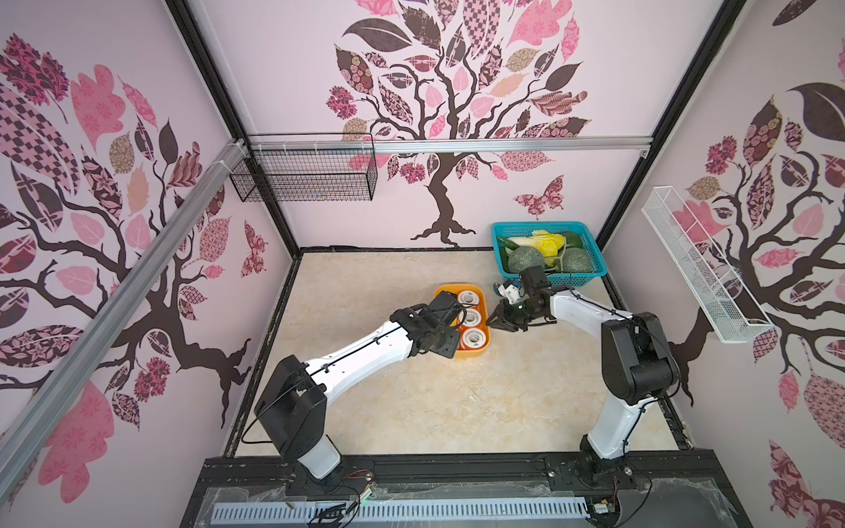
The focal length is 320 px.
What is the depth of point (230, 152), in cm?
84.5
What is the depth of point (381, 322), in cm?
103.6
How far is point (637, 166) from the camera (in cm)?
100.5
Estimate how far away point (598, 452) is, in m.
0.640
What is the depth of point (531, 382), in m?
0.911
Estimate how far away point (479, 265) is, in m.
1.190
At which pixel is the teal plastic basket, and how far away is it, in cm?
(501, 229), 118.3 cm
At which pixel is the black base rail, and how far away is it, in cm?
(651, 490), 72.8 cm
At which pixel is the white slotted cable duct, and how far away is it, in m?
(500, 509), 0.716 m
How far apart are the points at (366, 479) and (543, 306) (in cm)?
57.5
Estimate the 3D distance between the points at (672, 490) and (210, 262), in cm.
123.8
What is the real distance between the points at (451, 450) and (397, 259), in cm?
67.3
